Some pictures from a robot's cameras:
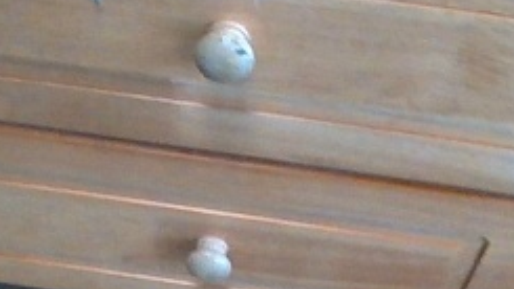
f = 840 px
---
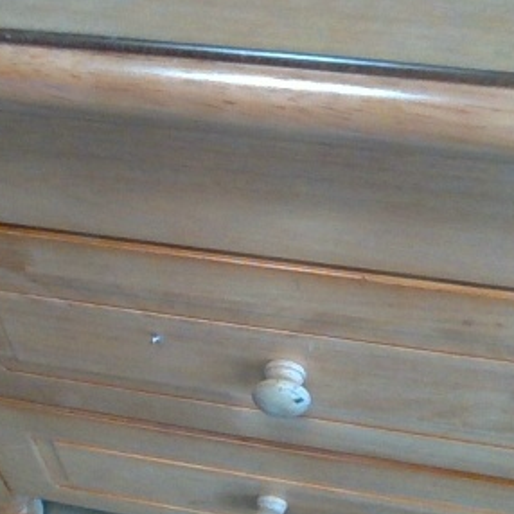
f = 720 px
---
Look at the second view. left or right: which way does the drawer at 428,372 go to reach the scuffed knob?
Left
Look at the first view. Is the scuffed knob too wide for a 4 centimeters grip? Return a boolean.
False
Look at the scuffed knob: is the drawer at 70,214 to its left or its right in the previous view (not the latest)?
Left
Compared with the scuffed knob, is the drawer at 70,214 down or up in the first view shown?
Down
